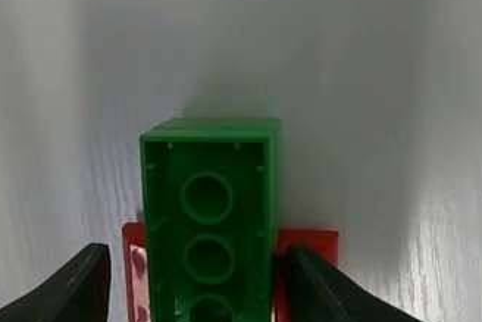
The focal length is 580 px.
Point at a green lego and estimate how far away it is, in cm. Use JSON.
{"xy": [207, 169], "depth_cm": 14.0}
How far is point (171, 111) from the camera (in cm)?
16.7
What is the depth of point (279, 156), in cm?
16.1
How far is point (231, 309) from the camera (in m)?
0.14
